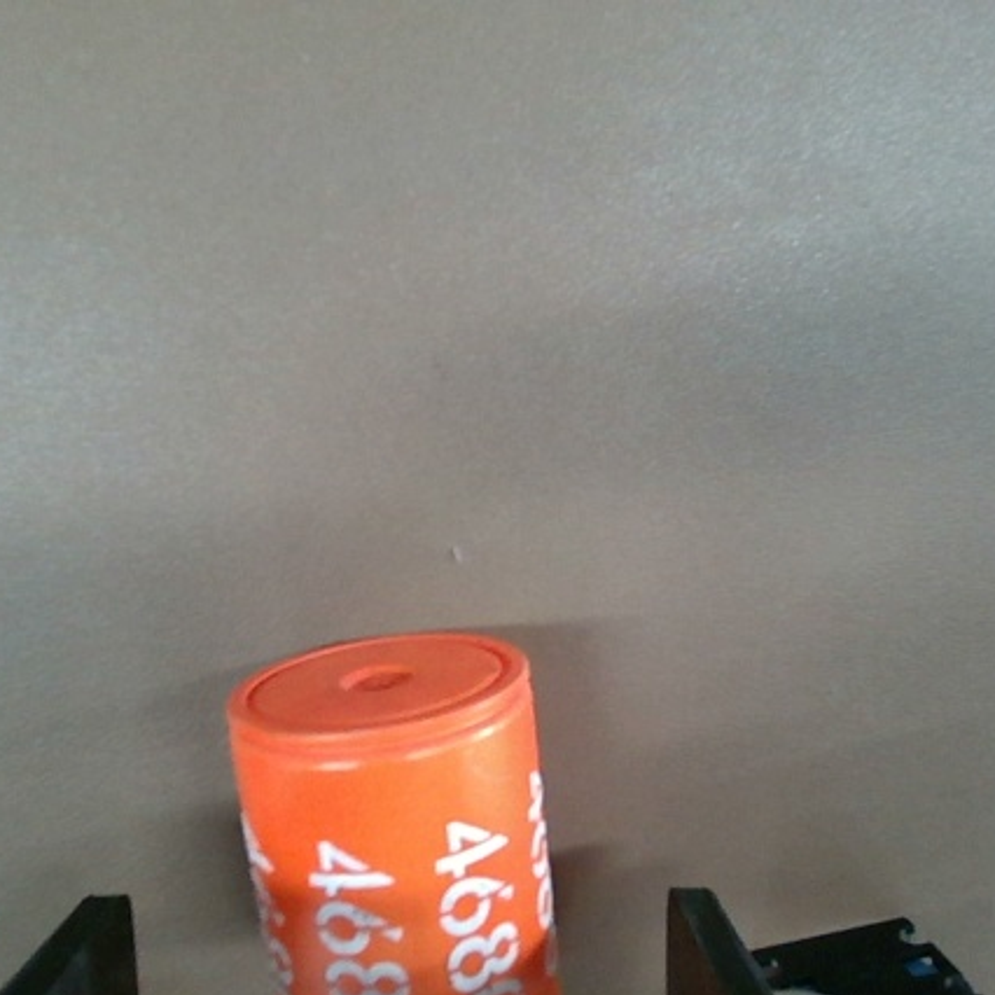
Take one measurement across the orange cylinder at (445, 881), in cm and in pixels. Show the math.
Physical size ~ 4.4 cm
Edges: (258, 902), (548, 870)
Apparent size = sqrt((548 - 258)**2 + (902 - 870)**2) = 292 px
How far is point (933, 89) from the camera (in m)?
0.146
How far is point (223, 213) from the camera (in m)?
0.145
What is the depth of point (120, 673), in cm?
15.9
